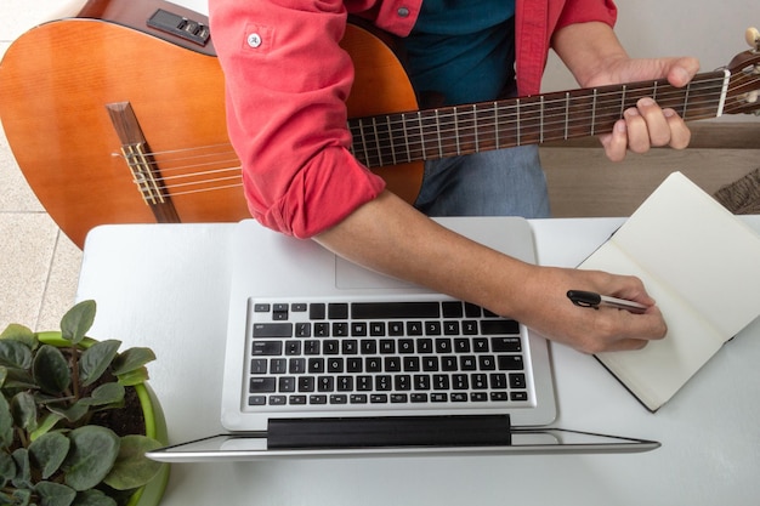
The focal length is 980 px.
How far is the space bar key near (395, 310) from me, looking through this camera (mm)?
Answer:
About 957 millimetres from the camera.
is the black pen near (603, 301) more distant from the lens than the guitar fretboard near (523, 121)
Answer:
no
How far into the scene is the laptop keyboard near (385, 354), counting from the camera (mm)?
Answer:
936 millimetres or so.
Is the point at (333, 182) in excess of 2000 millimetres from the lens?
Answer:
no
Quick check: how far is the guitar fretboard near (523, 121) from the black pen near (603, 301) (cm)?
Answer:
Close to 30.1 centimetres.
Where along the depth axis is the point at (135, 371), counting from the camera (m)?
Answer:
0.825 metres.
